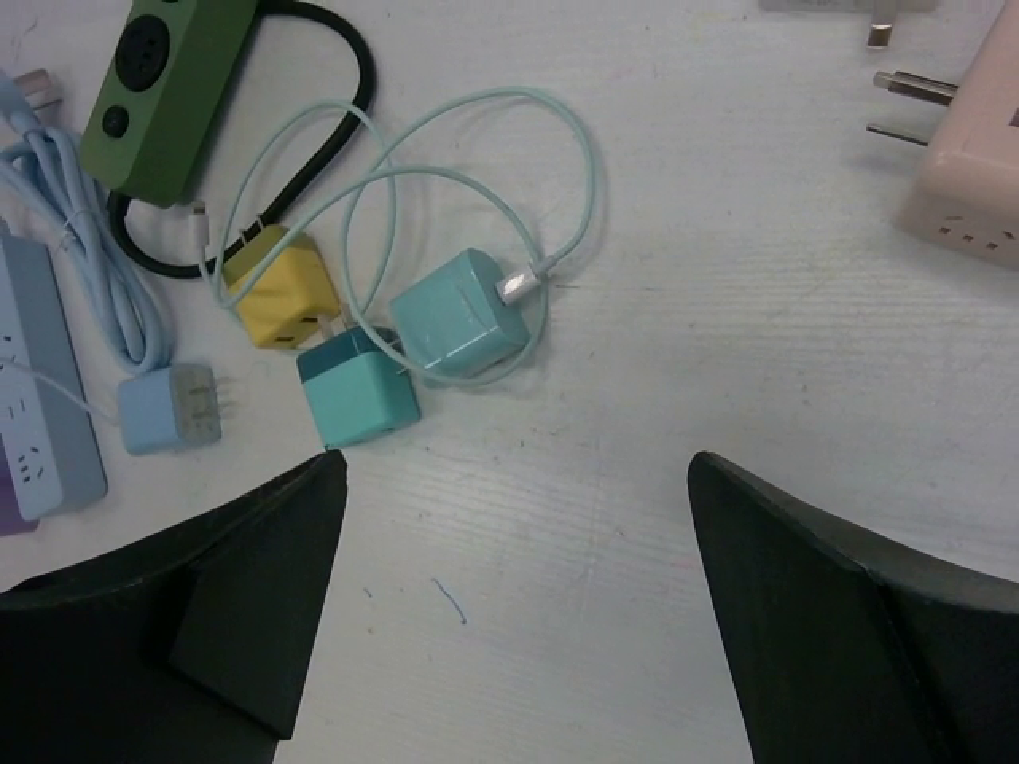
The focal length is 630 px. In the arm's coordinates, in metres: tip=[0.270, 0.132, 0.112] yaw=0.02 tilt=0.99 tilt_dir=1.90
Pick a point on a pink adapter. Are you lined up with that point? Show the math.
Pink adapter: pixel (972, 177)
Spot straight below the gripper: (630, 449)
Gap right in the picture ≈ 0.101 m
Gap up in the picture ≈ 0.070 m
Picture right, in the arm's axes = (cos(yaw), sin(yaw)) = (cos(0.02), sin(0.02)) = (1.000, 0.020)
Picture up, in the arm's axes = (-sin(yaw), cos(yaw)) = (-0.020, 1.000)
Move = gap right · picture right + gap up · picture up = 0.101 · (1.000, 0.020) + 0.070 · (-0.020, 1.000) = (0.100, 0.072) m
Goal = tip + move = (0.270, 0.132) + (0.100, 0.072) = (0.370, 0.204) m
Distance to move = √(0.100² + 0.072²) = 0.123 m
Lined up (within 0.02 m)? 0.123 ≥ 0.02, so no
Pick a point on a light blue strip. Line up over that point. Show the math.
Light blue strip: pixel (40, 400)
Spot straight below the gripper: (630, 449)
Gap right in the picture ≈ -0.334 m
Gap up in the picture ≈ 0.022 m
Picture right, in the arm's axes = (cos(yaw), sin(yaw)) = (cos(0.02), sin(0.02)) = (1.000, 0.020)
Picture up, in the arm's axes = (-sin(yaw), cos(yaw)) = (-0.020, 1.000)
Move = gap right · picture right + gap up · picture up = -0.334 · (1.000, 0.020) + 0.022 · (-0.020, 1.000) = (-0.334, 0.015) m
Goal = tip + move = (0.270, 0.132) + (-0.334, 0.015) = (-0.064, 0.147) m
Distance to move = √((-0.334)² + 0.015²) = 0.334 m
Lined up before the move (within 0.02 m)? 0.334 ≥ 0.02, so no
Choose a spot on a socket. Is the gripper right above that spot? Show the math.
Socket: pixel (161, 81)
Spot straight below the gripper: (630, 449)
Gap right in the picture ≈ -0.211 m
Gap up in the picture ≈ 0.170 m
Picture right, in the arm's axes = (cos(yaw), sin(yaw)) = (cos(0.02), sin(0.02)) = (1.000, 0.020)
Picture up, in the arm's axes = (-sin(yaw), cos(yaw)) = (-0.020, 1.000)
Move = gap right · picture right + gap up · picture up = -0.211 · (1.000, 0.020) + 0.170 · (-0.020, 1.000) = (-0.214, 0.166) m
Goal = tip + move = (0.270, 0.132) + (-0.214, 0.166) = (0.056, 0.298) m
Distance to move = √((-0.214)² + 0.166²) = 0.271 m
Lined up (within 0.02 m)? 0.271 ≥ 0.02, so no
